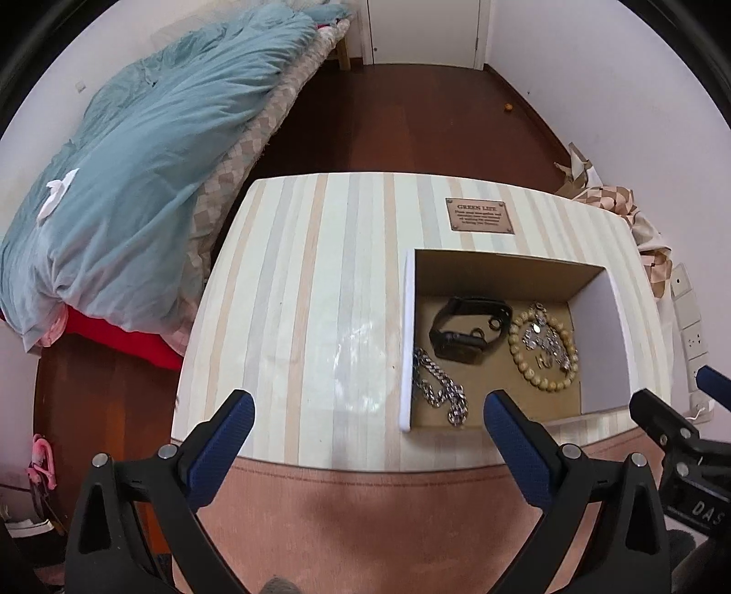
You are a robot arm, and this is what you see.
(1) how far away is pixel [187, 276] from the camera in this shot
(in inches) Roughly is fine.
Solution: 12
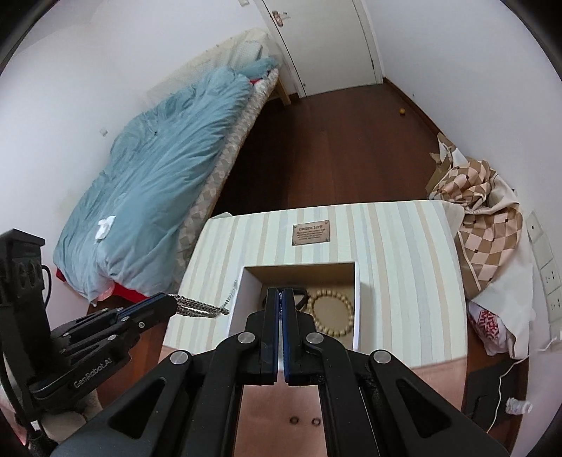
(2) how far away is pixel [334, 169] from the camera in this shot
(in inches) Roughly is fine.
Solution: 45
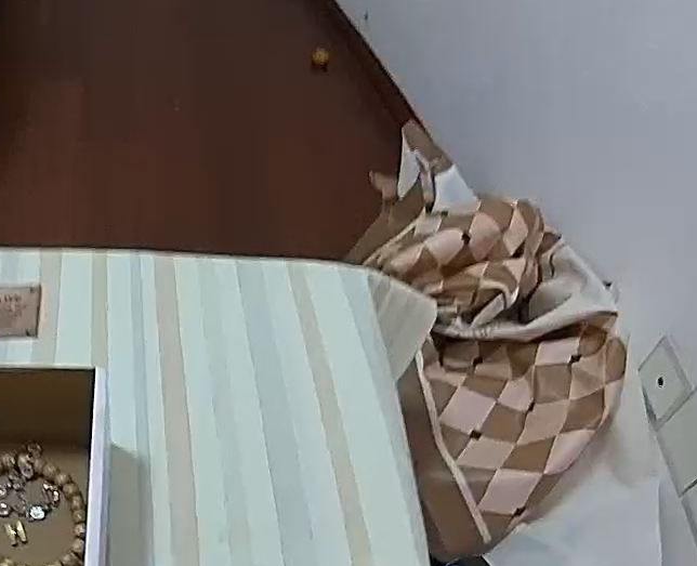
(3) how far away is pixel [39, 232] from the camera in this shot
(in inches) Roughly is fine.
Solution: 43
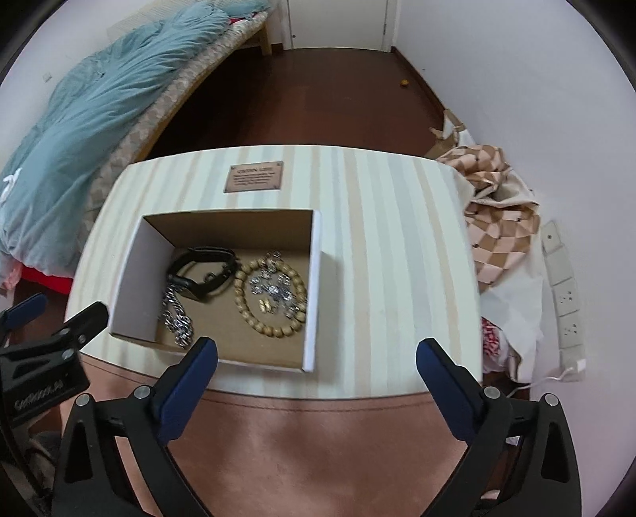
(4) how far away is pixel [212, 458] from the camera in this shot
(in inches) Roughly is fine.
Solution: 7
